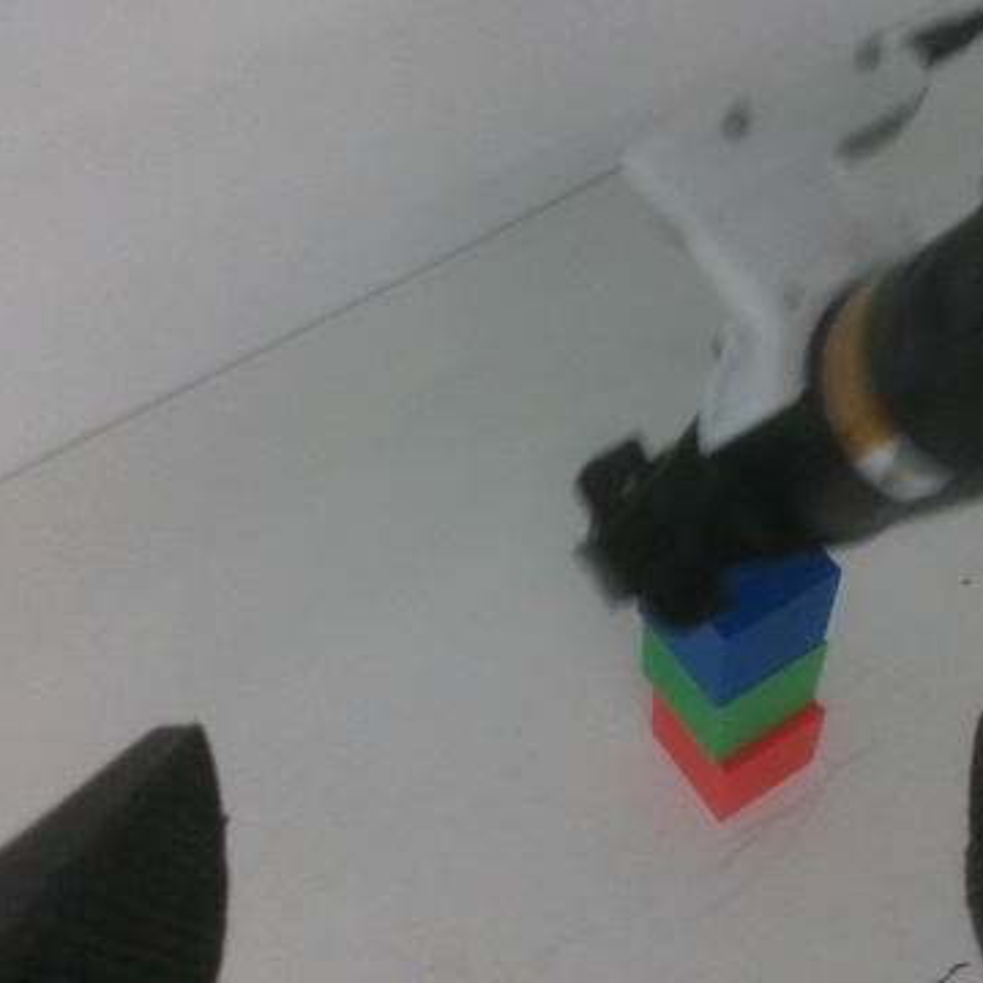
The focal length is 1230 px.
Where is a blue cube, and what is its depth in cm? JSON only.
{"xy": [768, 629], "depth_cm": 42.0}
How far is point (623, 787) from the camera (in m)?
0.54
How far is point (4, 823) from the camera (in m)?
0.55
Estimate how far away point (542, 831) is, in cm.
53.0
